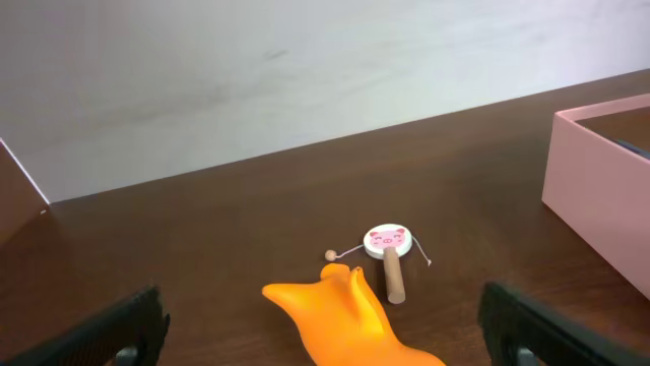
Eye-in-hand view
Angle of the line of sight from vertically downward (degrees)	60
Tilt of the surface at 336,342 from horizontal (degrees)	43
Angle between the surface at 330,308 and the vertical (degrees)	67
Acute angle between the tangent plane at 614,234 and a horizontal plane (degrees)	90
